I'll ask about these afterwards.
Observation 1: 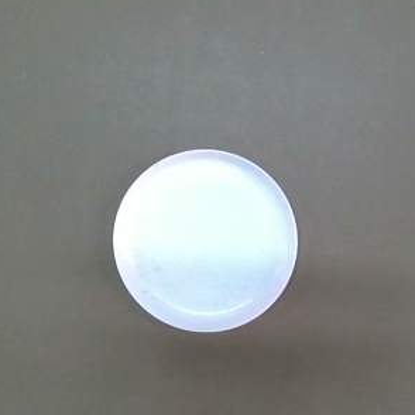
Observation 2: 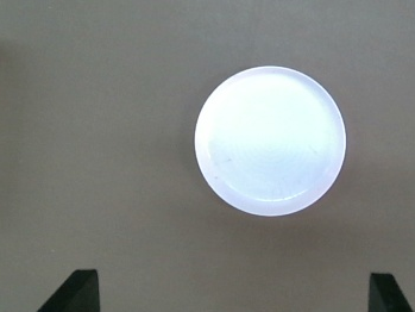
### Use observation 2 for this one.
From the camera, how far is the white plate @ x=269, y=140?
approx. 58.0 centimetres

